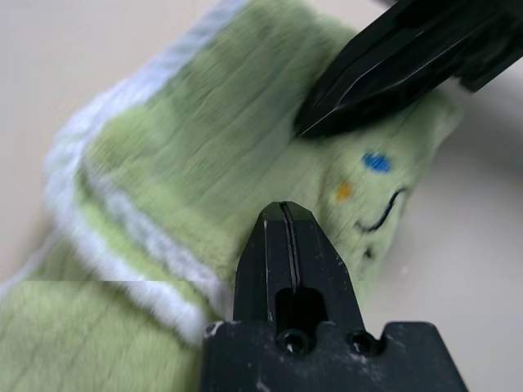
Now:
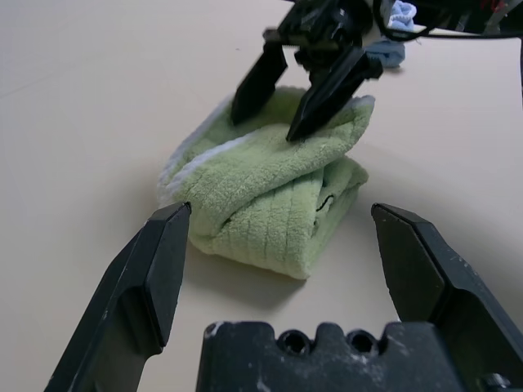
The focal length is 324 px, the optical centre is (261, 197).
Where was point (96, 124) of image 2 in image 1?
out of view
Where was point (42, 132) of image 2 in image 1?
out of view
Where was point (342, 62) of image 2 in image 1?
moved
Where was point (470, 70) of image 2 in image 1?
out of view
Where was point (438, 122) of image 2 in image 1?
out of view
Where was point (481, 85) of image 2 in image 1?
out of view
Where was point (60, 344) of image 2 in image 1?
out of view
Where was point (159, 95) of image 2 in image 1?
out of view
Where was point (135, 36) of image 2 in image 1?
out of view
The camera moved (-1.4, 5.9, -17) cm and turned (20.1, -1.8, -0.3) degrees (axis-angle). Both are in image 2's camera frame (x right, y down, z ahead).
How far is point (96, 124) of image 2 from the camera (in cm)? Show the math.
Match in image 1: out of view, so can't triangulate
Estimated depth ≈ 37.1 cm
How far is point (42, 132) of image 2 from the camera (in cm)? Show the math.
Match in image 1: out of view, so can't triangulate
Estimated depth ≈ 35.8 cm
